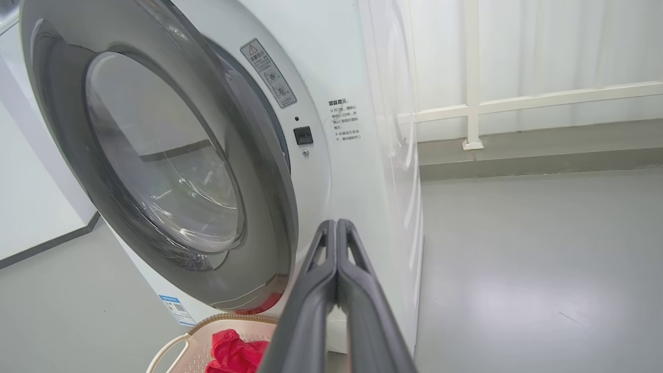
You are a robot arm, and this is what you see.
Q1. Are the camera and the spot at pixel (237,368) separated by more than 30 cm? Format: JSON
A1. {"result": true}

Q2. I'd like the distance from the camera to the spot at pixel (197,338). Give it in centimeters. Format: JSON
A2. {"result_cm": 57.1}

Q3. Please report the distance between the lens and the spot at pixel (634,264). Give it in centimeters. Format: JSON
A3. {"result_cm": 64.5}

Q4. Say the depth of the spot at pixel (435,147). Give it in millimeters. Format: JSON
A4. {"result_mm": 1346}

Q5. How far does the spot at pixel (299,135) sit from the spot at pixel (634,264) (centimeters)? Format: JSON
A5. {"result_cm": 84.9}

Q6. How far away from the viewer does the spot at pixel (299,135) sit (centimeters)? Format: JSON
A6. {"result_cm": 38.9}

